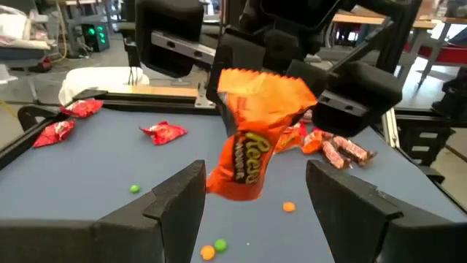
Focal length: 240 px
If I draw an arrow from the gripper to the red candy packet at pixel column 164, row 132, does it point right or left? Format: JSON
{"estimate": "left"}
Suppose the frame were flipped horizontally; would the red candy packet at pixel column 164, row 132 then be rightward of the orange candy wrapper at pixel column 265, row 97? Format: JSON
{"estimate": "yes"}
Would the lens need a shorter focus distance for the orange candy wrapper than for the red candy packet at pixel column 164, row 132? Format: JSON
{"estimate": "yes"}
